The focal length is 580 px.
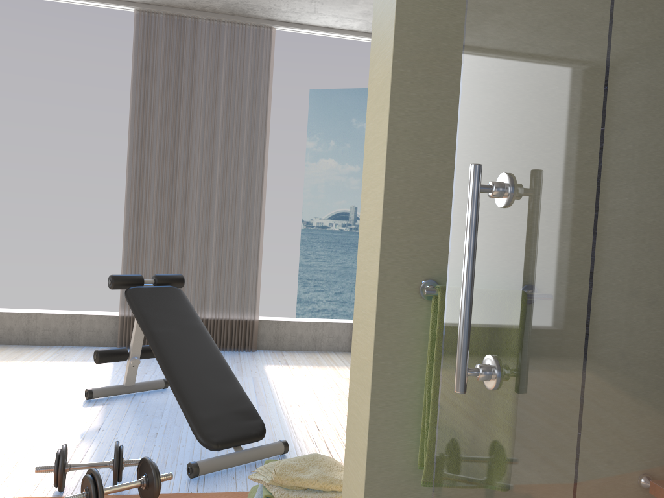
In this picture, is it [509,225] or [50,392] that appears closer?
[509,225]

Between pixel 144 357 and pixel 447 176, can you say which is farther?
pixel 144 357

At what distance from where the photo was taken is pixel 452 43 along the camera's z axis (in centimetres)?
124

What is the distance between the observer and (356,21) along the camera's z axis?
465cm

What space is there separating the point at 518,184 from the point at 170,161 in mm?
4287

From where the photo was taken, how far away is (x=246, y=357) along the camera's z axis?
4648mm

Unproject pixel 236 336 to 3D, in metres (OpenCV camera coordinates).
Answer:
(-0.80, 0.74, 4.84)

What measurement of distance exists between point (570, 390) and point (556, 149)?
0.86 ft

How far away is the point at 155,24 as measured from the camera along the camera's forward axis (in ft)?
15.2

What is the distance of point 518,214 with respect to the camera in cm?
72

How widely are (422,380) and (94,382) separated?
3025 millimetres

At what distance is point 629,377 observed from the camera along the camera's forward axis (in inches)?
20.1

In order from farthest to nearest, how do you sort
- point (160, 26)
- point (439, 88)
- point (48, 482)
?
1. point (160, 26)
2. point (48, 482)
3. point (439, 88)

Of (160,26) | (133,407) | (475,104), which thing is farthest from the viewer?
(160,26)

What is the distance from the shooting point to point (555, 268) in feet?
2.07

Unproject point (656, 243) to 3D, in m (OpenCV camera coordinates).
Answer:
(0.27, 0.00, 0.49)

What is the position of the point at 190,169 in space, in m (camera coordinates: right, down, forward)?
(-1.16, -0.65, 4.70)

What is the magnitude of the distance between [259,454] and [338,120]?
33932mm

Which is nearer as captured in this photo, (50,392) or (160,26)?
(50,392)

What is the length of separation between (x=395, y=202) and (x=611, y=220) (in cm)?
70

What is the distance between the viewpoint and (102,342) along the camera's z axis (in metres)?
4.71

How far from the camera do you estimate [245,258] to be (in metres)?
4.83

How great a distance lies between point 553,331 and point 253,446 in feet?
7.90
